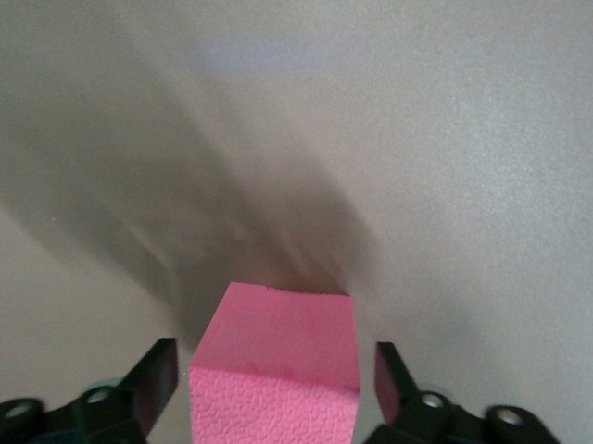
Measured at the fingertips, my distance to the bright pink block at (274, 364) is 39 mm.
